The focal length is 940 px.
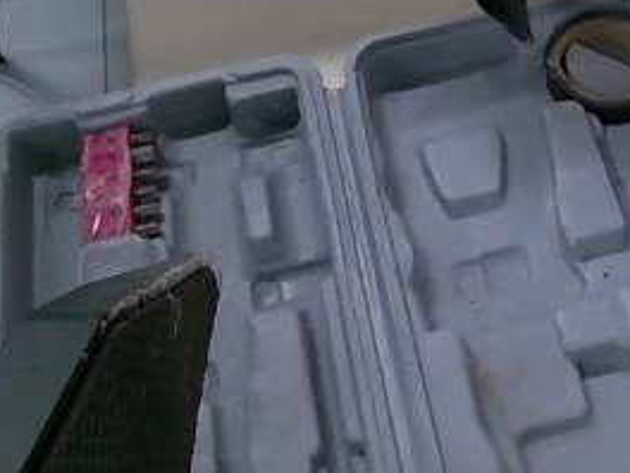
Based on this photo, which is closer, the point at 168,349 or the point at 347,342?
the point at 168,349

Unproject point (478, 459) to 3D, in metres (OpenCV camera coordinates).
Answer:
(0.046, 0.063, 0.261)

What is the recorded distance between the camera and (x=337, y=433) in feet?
0.90

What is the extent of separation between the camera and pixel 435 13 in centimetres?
36.0

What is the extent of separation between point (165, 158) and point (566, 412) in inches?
6.64

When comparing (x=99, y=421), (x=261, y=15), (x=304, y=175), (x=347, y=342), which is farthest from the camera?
(x=261, y=15)

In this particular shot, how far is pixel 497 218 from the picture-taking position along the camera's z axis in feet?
1.00

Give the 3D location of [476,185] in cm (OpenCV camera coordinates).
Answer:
(5.4, -1.7, 30.9)

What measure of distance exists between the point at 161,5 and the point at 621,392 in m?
0.24

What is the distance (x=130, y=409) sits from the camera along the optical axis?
80mm

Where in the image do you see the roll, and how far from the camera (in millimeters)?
[604, 58], 323 millimeters

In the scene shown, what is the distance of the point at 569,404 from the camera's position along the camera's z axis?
0.27 meters

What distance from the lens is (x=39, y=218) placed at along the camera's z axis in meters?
0.35

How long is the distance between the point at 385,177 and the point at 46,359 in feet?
0.83

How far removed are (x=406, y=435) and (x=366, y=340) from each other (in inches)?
1.24

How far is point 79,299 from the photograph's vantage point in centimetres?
8.5

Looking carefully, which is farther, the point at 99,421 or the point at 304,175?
the point at 304,175

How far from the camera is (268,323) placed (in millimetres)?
297
